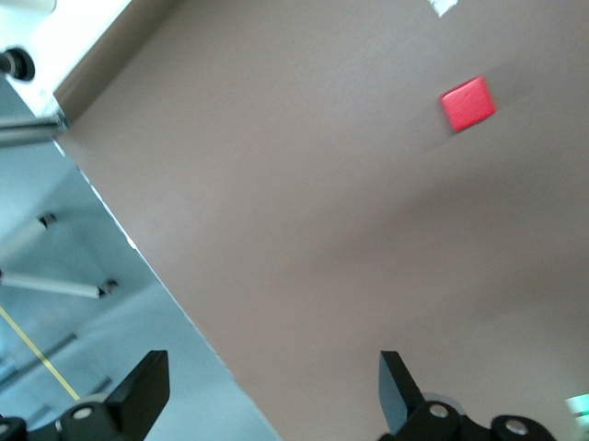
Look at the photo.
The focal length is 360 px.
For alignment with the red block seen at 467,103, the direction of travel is right.
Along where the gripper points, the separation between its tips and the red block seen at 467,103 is 29.1 centimetres.
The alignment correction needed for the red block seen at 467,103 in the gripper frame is 22.0 centimetres right and 18.7 centimetres up.
